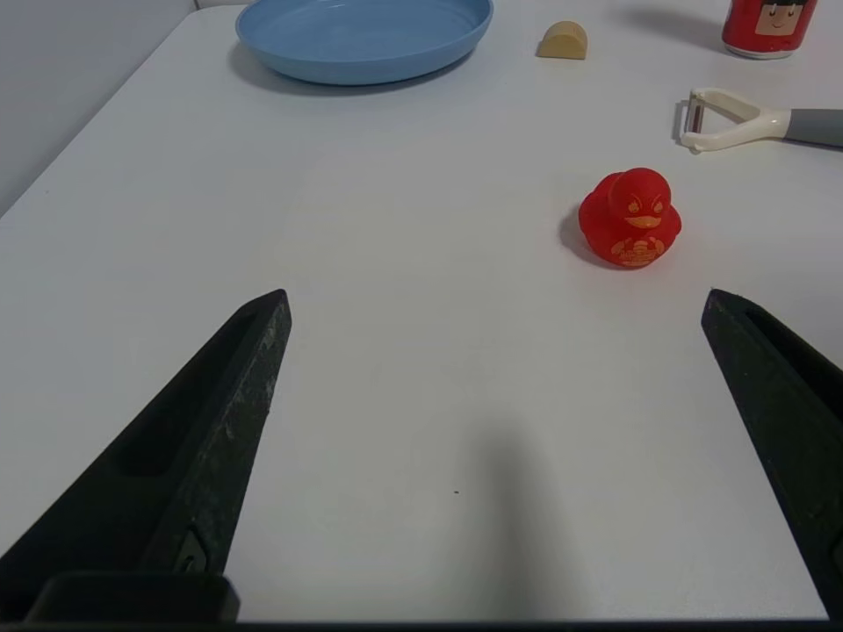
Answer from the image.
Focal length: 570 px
Which is at a greater distance from the camera, the red duck at (628, 213) or the blue plate at (347, 42)?
=> the blue plate
Quick check: width of the red duck at (628, 213)?
=> 3.8 cm
